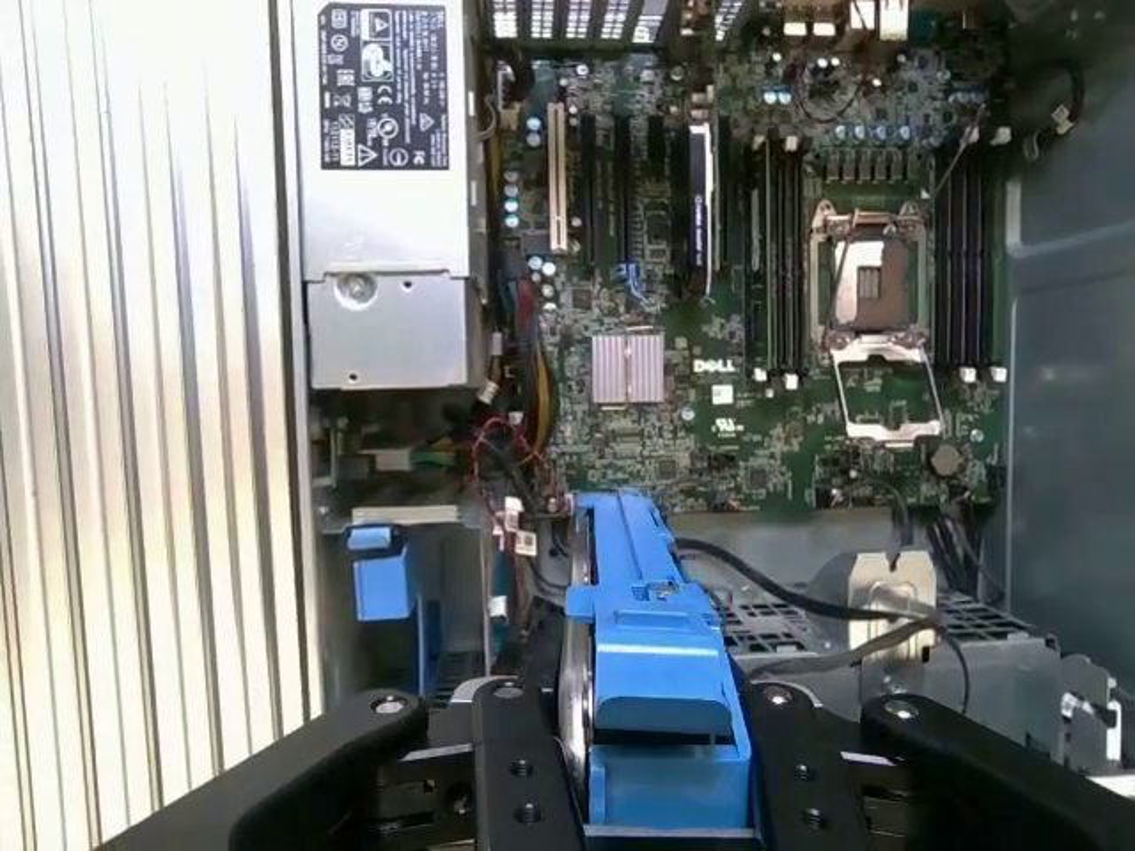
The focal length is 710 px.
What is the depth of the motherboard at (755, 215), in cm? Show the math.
Real size ≈ 29.4 cm
Edges: (747, 44), (771, 509)
Size in the image = √((771 − 747)² + (509 − 44)²) = 466 px
Depth = focal length × real size / size in the image = 710 × 29.4 / 466 = 44.8 cm
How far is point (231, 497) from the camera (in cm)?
45.4
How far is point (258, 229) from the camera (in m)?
0.447
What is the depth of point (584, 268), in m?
0.437
